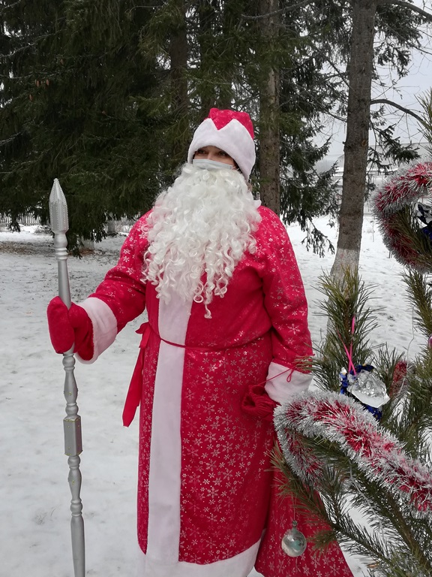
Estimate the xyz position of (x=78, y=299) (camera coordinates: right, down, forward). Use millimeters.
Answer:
(-2330, 184, 7859)

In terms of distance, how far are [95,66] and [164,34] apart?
5.23 ft

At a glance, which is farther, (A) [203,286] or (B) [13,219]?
(B) [13,219]

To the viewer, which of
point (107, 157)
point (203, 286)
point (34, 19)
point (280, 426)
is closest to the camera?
point (280, 426)

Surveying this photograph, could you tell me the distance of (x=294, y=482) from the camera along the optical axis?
4.08ft

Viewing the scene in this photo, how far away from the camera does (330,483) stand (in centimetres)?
117

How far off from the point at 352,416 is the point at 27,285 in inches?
340

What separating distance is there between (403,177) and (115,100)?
6010 millimetres

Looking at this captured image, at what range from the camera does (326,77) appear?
7.32 metres

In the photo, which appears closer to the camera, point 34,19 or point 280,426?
point 280,426

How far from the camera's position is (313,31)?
543 cm

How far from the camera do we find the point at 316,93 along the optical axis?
735cm

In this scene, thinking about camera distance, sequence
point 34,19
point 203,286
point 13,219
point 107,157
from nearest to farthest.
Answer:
point 203,286
point 107,157
point 34,19
point 13,219

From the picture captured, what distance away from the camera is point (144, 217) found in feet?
6.72

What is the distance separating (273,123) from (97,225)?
130 inches

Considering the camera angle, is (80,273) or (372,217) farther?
(80,273)

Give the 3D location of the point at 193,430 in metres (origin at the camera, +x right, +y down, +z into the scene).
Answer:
(-0.09, 0.55, 1.80)

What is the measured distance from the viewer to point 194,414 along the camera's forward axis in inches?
70.7

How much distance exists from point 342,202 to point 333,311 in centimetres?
533

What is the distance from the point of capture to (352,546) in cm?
119

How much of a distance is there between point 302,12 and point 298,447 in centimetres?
799

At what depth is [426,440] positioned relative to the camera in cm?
126

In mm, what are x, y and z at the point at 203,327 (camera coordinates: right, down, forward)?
(-47, 148, 1777)
